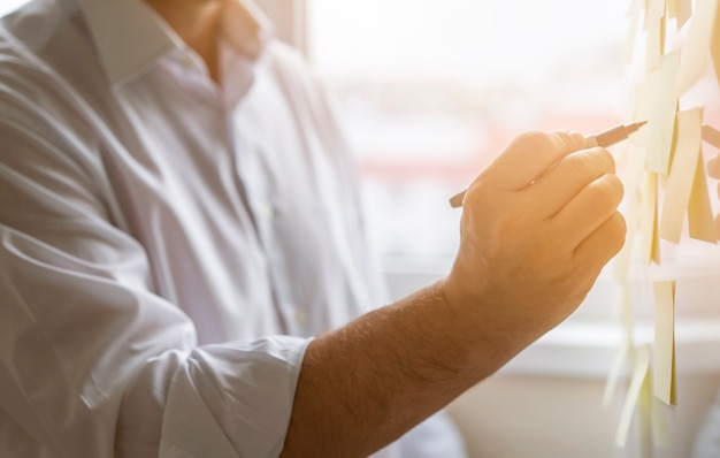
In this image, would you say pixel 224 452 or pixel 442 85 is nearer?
pixel 224 452

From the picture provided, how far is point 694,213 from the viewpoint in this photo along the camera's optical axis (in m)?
0.53

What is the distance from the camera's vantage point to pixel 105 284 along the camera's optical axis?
75 cm

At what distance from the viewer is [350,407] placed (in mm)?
685

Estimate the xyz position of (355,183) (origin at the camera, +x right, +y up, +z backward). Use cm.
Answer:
(-1, 7, -128)

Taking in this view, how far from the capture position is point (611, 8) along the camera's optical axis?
139cm

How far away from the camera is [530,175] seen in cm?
57

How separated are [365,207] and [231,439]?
2.08 feet

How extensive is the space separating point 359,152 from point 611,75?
1.67ft

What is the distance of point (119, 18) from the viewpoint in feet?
3.19

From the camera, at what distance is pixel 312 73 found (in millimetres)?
1339

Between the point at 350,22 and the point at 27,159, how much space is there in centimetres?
91

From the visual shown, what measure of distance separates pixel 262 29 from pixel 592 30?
1.98 feet

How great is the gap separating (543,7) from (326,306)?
2.37 ft

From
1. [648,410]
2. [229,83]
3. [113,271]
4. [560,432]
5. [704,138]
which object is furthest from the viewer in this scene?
[560,432]

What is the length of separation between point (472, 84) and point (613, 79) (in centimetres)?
26

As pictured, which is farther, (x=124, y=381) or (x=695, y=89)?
(x=124, y=381)

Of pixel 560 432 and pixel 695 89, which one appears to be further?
pixel 560 432

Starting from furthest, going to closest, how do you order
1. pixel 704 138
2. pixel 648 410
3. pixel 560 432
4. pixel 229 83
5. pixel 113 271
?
pixel 560 432, pixel 229 83, pixel 113 271, pixel 648 410, pixel 704 138

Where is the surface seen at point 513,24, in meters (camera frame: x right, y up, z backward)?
(0.28, 0.37, -1.46)

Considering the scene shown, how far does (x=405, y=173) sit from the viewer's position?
1.60 metres

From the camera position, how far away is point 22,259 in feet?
2.40

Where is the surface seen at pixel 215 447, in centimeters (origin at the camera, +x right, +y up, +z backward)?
(-12, -19, -69)
